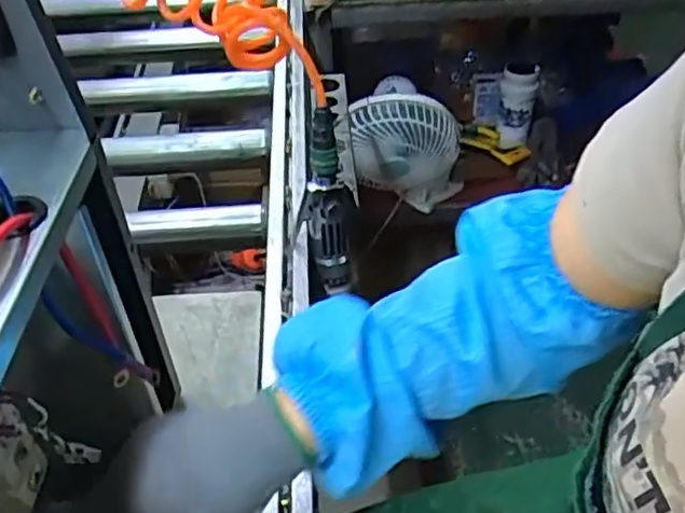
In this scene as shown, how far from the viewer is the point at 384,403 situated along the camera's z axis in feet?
1.249

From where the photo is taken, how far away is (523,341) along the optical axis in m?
0.384

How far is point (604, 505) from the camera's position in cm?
29.7

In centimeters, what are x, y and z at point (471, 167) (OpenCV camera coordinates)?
(23.7, -16.3, 126.4)

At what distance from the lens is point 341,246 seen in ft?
2.199

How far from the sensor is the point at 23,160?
0.376m

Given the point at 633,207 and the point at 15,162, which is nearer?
the point at 633,207

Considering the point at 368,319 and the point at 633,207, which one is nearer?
the point at 633,207

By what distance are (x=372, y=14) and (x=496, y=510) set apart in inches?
29.55

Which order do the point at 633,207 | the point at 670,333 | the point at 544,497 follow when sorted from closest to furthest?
1. the point at 670,333
2. the point at 633,207
3. the point at 544,497

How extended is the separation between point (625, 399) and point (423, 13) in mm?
830

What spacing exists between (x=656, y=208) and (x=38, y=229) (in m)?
0.278

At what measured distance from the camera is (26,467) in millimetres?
368

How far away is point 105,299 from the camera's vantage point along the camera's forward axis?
0.388 m

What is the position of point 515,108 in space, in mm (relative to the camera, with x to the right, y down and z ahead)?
(323, -278, 1290)

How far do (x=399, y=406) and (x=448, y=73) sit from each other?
4.150 ft

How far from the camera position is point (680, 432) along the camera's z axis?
0.258 meters

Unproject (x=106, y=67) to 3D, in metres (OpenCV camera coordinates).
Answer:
(-0.366, -0.293, 1.051)

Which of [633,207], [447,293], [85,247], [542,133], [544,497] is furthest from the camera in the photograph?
[542,133]

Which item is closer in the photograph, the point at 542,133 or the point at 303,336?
the point at 303,336

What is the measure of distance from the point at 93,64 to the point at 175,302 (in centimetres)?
59.2

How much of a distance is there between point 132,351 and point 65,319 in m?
0.052

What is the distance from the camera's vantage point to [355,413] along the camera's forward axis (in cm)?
37.1
